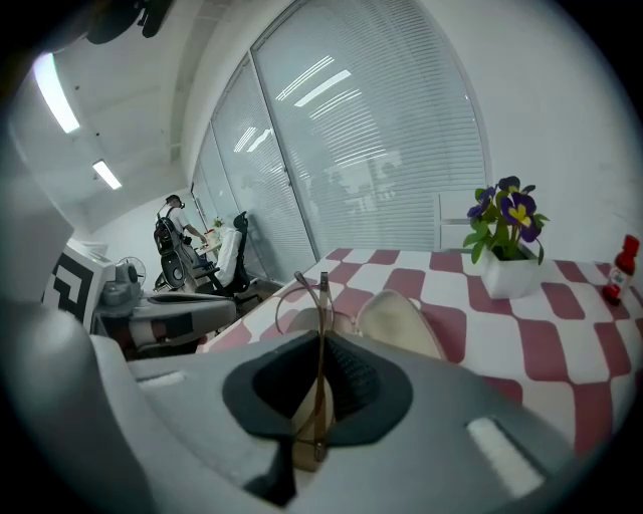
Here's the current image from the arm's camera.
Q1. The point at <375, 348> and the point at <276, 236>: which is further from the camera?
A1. point at <276, 236>

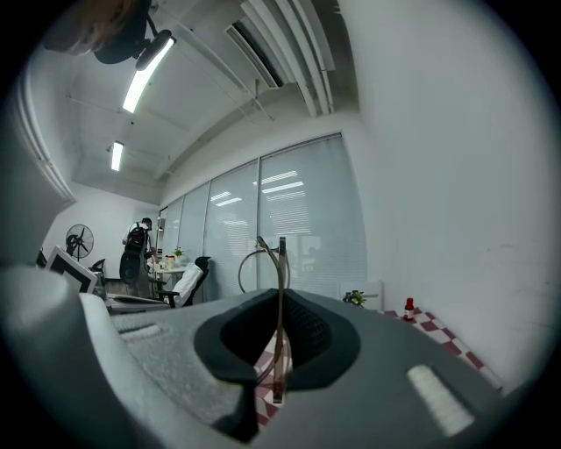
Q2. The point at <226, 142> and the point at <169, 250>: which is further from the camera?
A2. point at <169, 250>

